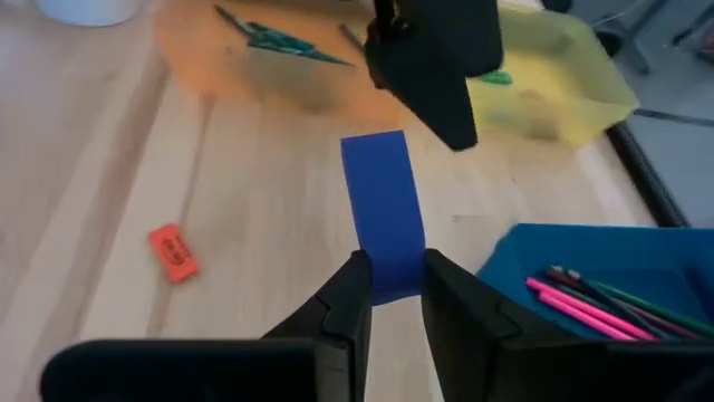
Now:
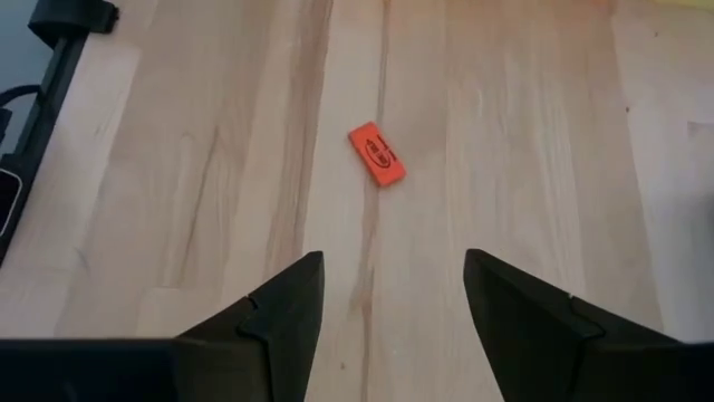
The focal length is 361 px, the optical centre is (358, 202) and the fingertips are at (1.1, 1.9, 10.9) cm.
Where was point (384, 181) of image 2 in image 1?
[176, 276]
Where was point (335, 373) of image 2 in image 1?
out of view
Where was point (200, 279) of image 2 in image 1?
out of view
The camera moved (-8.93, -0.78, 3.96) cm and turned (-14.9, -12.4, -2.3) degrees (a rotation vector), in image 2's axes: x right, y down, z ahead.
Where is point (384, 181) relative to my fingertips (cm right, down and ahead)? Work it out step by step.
Same point in image 1: (176, 276)
Lens distortion: small
Corrected for the turn = (176, 276) rotated by (14.9, 12.4, 2.3) degrees = (267, 174)
Shift in x = 267 - 384 = -117 px
Pixels from centre = 267 - 358 = -91 px
Depth = (focal length × move right - pixels from centre × move ahead) / shift = (361 × (-8.93) - (-91) × 3.96) / (-117) = (-3223.73 - (-360.36)) / (-117) = -2863.37 / (-117) = 24.5 cm
Right of the camera = (x - centre x) × depth / focal length = (384 - 358) × 24.5 / 361 = 1.8 cm
Down from the camera = (y - centre y) × depth / focal length = (181 - 202) × 24.5 / 361 = -1.4 cm
Offset = (right, down, depth) - fingertips = (1.8, -1.4, 24.5) - (1.1, 1.9, 10.9) = (0.7, -3.3, 13.6) cm
Between the fingers? no
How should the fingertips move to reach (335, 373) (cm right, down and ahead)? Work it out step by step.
Same point in image 1: out of view, so can't triangulate
Estimated depth ≈ 21.1 cm
Right of the camera = (x - centre x) × depth / focal length = (335 - 358) × 21.1 / 361 = -1.3 cm
Down from the camera = (y - centre y) × depth / focal length = (373 - 202) × 21.1 / 361 = 10.0 cm
Offset = (right, down, depth) - fingertips = (-1.3, 10.0, 21.1) - (1.1, 1.9, 10.9) = (-2.4, 8.1, 10.2) cm
Between the fingers? no
